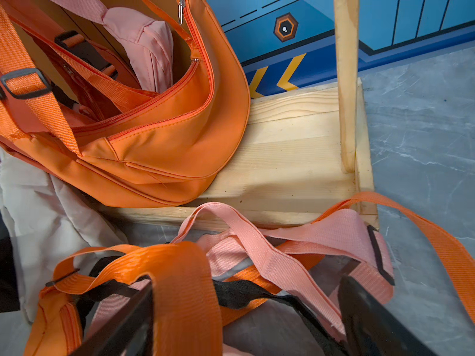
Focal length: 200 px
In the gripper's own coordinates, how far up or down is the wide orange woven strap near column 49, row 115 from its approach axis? It's 4.8 cm up.
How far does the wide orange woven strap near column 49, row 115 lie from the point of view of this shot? Its depth is about 19.9 cm.
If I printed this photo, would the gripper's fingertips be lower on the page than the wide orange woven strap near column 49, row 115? Yes.
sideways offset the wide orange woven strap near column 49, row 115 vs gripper My estimate is 20.5 cm left.
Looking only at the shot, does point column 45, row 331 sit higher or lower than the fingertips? Point column 45, row 331 is lower in the shot.
